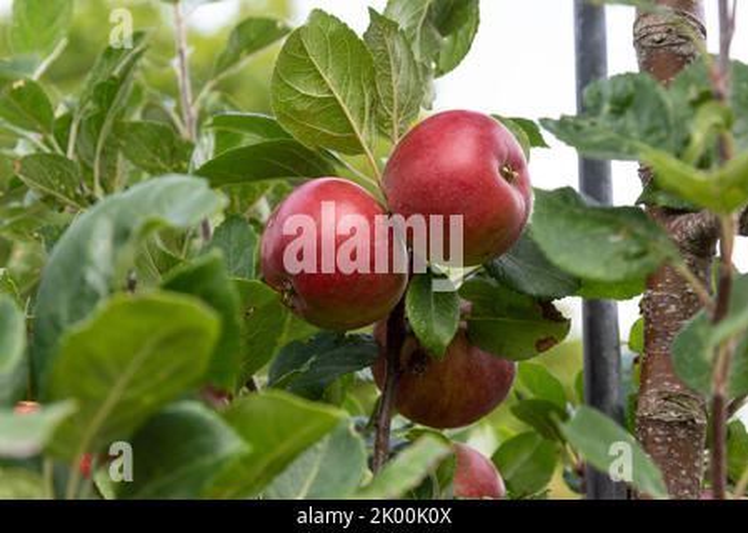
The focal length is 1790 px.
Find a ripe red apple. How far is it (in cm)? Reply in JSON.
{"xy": [463, 180], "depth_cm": 89.3}
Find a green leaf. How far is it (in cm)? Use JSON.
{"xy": [107, 254], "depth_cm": 66.6}
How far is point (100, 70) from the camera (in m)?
1.132
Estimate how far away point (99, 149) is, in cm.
117.7
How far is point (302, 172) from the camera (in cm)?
96.2
